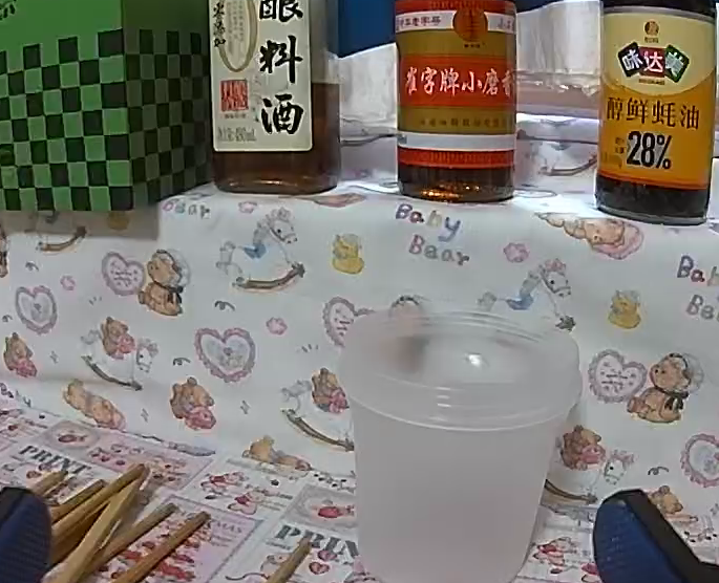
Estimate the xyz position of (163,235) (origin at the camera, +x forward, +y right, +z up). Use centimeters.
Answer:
(33.1, -10.4, 3.0)

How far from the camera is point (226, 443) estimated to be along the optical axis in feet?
1.185

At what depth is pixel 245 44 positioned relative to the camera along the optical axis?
1.051 ft

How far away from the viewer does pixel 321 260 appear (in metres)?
0.312

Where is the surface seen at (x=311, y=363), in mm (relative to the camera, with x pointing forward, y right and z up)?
(331, -25, -37)

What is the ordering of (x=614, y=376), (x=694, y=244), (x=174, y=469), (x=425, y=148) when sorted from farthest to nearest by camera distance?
1. (x=174, y=469)
2. (x=425, y=148)
3. (x=614, y=376)
4. (x=694, y=244)

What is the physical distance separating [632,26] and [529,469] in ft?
0.657

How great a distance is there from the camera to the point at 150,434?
1.236 feet

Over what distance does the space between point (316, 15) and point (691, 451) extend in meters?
0.296

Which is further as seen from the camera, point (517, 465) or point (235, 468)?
point (235, 468)

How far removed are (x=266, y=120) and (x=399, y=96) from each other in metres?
0.071

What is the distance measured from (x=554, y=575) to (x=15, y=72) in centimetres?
37.3

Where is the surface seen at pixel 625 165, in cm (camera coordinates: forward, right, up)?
(28.1, 12.5, 6.0)

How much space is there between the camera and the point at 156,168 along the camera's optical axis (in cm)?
32.4

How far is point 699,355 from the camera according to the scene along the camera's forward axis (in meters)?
0.273

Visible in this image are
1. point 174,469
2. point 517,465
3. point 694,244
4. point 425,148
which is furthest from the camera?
point 174,469

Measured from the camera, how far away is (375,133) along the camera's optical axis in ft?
1.200

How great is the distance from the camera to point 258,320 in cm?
33.3

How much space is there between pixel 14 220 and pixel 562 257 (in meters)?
0.317

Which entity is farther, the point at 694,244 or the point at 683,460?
the point at 683,460

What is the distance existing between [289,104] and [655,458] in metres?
0.262

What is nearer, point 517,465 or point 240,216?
point 517,465

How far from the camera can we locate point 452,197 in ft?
1.042
